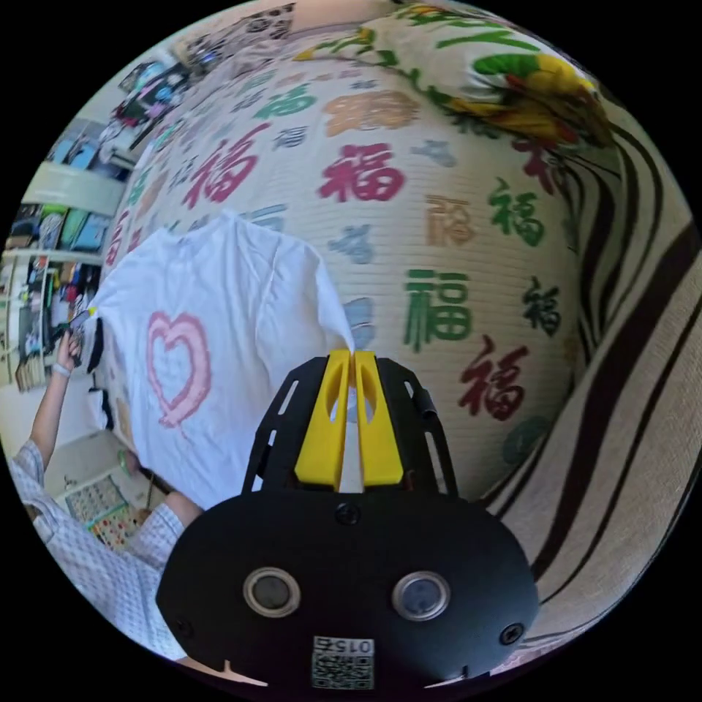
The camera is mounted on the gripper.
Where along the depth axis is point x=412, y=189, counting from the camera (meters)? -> 0.200 m or so.
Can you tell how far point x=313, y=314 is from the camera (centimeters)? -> 23.3 cm or so.
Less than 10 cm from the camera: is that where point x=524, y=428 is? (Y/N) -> N
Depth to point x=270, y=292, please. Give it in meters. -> Roughly 0.237 m from the viewpoint.
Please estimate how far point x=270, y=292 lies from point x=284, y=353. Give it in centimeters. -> I'd say 7.9 cm.
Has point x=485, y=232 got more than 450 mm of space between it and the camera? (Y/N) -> N
